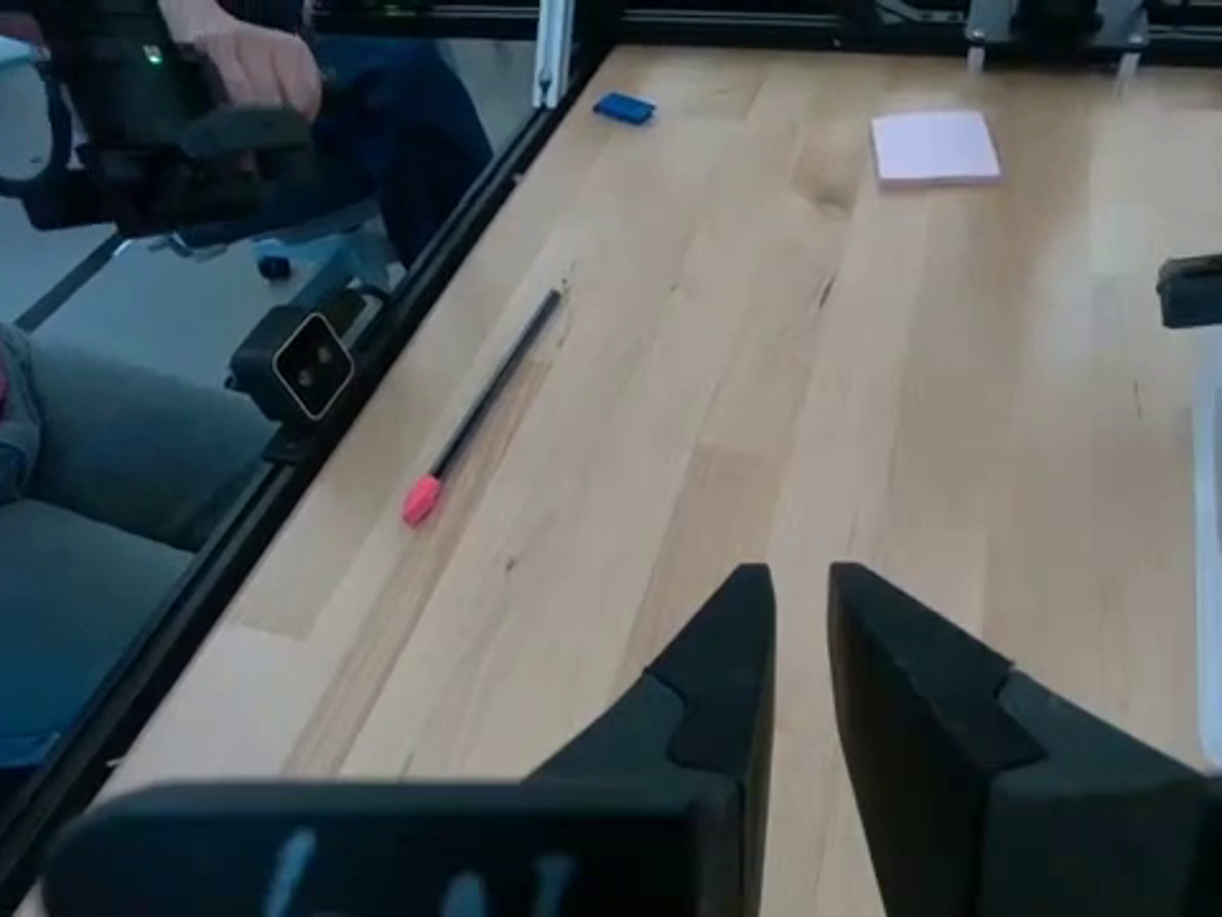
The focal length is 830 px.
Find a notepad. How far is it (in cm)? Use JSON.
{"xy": [935, 149], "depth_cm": 55.2}
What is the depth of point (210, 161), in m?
0.383
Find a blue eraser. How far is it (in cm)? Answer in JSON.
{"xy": [617, 105], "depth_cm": 62.4}
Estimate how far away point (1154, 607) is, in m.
0.339
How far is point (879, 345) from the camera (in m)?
0.448
